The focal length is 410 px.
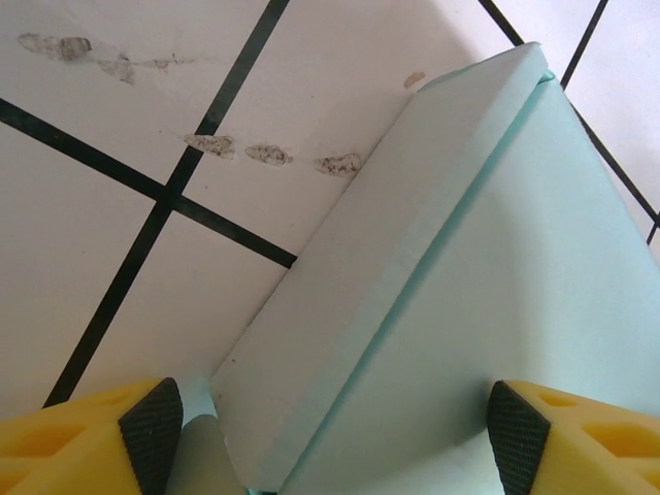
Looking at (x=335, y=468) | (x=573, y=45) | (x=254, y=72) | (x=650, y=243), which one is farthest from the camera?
(x=650, y=243)

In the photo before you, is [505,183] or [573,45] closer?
[505,183]

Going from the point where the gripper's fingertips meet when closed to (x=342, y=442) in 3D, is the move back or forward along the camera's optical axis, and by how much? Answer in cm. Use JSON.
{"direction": "back", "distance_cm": 1.7}

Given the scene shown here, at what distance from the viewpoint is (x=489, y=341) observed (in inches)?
3.58

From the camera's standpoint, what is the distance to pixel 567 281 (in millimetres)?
100

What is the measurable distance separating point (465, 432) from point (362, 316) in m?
0.04

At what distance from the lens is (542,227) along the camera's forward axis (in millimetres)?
92

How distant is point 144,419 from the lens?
0.08 meters

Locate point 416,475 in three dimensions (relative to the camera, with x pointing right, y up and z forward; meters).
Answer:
(0.019, -0.049, 0.088)

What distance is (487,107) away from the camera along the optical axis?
8.1 cm

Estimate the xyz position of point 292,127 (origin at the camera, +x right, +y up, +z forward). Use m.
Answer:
(-0.009, 0.031, 0.104)

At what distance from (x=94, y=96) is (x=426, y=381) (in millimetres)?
90

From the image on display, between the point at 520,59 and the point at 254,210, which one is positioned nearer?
the point at 520,59

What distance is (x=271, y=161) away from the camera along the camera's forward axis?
103 millimetres

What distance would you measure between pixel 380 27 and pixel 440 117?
36 mm

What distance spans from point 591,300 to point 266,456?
0.09 m

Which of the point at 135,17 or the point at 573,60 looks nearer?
the point at 135,17

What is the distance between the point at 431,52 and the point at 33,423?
130mm

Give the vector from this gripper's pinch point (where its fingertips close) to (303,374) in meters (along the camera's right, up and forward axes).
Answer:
(-0.006, 0.011, -0.019)

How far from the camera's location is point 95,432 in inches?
2.59

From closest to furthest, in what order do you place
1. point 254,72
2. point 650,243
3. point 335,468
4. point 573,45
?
1. point 335,468
2. point 254,72
3. point 573,45
4. point 650,243

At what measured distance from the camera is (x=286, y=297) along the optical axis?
0.10 m

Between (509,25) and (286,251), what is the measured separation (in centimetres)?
10.5

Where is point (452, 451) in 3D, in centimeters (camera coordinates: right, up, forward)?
(2.8, -4.6, 9.2)

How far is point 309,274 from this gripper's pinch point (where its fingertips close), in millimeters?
29

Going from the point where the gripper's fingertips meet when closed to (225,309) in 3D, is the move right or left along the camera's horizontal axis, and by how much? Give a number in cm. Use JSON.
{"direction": "left", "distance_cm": 2.8}

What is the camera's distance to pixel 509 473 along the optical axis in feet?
0.27
